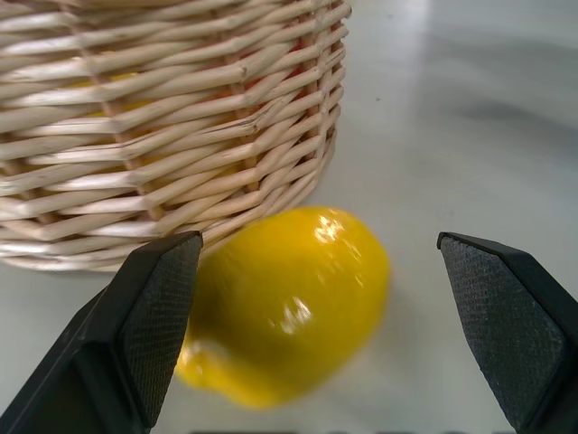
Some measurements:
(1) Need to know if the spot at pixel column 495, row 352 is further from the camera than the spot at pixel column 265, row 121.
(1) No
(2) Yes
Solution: (1) No
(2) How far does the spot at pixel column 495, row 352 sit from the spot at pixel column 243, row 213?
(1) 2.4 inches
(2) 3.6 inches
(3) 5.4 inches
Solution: (2) 3.6 inches
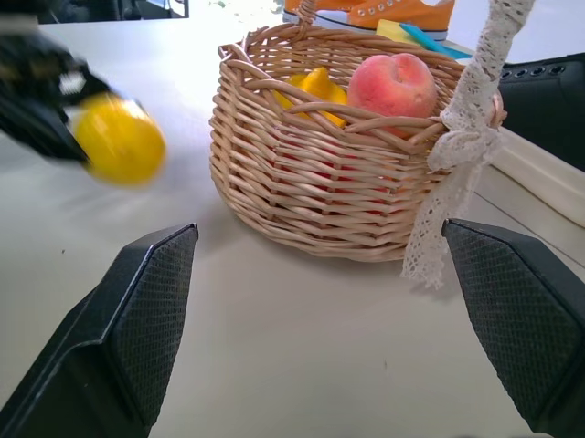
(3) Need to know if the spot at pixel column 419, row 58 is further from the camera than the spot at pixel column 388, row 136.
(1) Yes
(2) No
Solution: (1) Yes
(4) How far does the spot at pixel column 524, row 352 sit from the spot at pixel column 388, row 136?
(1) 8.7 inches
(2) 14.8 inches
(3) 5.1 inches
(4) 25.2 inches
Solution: (3) 5.1 inches
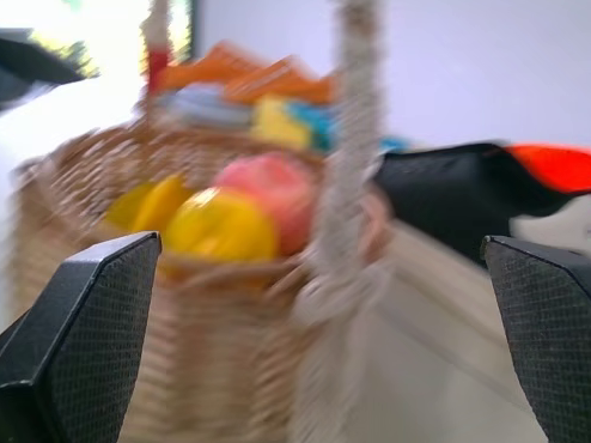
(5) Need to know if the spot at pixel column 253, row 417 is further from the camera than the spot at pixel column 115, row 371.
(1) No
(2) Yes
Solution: (2) Yes
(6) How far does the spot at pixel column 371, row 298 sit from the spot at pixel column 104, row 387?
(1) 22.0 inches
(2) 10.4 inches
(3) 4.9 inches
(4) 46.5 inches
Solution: (3) 4.9 inches
